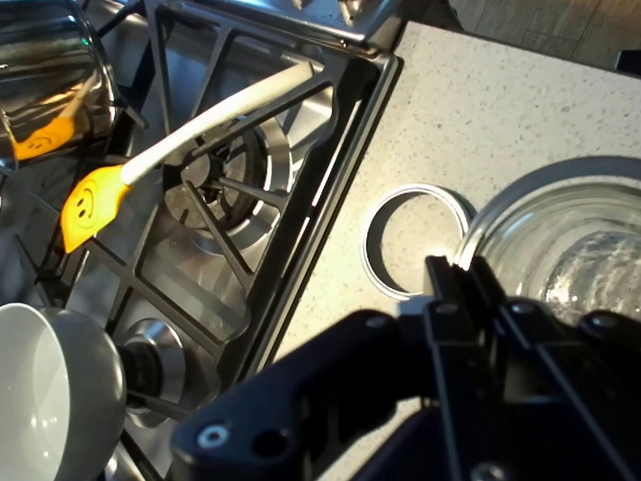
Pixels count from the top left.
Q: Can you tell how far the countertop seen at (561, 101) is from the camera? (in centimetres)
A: 31.5 centimetres
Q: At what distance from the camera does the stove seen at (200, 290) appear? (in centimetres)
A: 52.4 centimetres
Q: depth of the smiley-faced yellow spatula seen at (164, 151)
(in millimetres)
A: 454 millimetres
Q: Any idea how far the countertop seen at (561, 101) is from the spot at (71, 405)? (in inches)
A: 16.7 inches
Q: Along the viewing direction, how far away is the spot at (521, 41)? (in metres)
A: 1.181 metres
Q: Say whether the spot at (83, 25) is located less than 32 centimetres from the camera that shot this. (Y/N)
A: N
